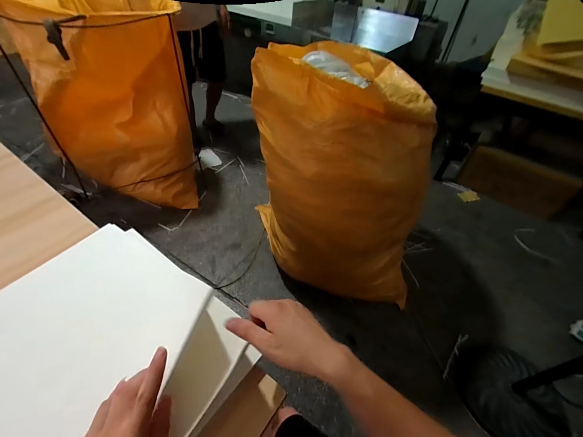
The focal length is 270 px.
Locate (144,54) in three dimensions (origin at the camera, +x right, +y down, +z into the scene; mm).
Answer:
(-737, -823, 1367)

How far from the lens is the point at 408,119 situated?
918 millimetres

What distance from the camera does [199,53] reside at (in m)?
1.846

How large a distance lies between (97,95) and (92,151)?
0.990 feet

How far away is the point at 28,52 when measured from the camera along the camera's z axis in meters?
1.303

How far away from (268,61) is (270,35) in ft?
5.634

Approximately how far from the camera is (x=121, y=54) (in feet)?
4.273

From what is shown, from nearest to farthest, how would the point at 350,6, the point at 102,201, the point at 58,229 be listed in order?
the point at 58,229 → the point at 102,201 → the point at 350,6

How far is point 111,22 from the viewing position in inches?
46.26

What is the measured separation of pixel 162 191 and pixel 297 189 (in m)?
0.995

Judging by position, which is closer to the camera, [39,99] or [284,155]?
[284,155]

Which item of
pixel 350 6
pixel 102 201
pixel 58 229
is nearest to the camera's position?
pixel 58 229

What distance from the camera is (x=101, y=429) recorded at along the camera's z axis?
0.287 meters

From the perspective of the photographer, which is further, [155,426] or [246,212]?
[246,212]

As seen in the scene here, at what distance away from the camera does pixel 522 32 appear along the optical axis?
63.29 inches

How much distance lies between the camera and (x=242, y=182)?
2.013m

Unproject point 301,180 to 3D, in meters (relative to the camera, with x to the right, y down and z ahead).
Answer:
(0.039, -0.146, 1.043)

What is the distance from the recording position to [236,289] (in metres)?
1.411

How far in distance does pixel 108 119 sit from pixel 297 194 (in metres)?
1.167

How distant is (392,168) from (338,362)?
83.6 centimetres

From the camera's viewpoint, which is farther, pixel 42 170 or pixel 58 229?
pixel 42 170

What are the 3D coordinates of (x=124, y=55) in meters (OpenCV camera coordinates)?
(-0.805, -0.785, 1.314)

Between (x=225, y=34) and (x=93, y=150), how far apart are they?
114.9 centimetres
